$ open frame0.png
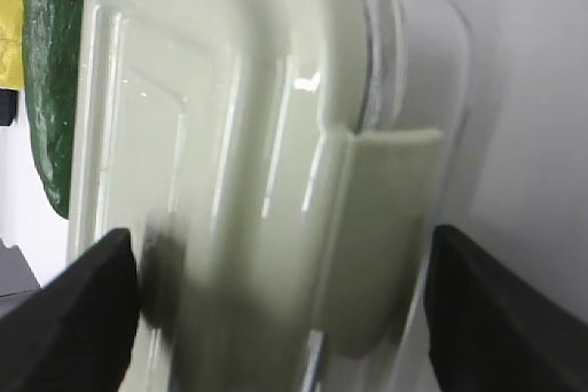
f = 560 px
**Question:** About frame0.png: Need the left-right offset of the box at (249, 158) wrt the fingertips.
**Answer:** left: 0.2 inches

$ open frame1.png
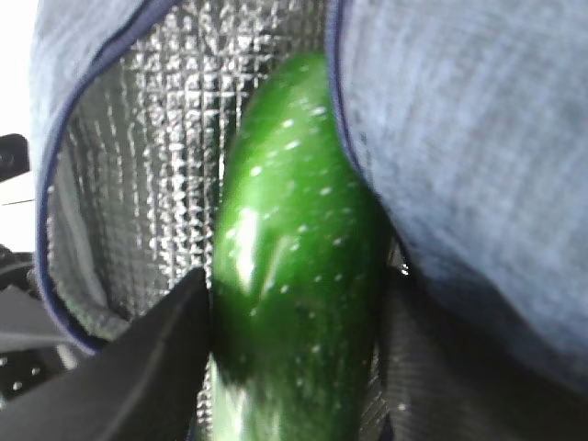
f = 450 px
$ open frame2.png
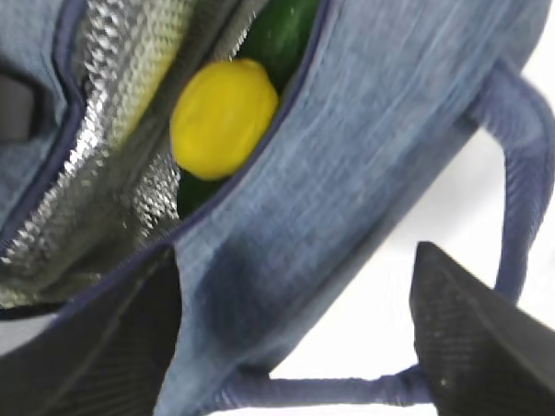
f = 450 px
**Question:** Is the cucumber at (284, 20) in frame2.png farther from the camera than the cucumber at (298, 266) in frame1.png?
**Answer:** yes

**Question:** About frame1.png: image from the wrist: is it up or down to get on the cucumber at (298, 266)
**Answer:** up

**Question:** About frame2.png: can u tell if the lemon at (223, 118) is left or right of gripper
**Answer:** left

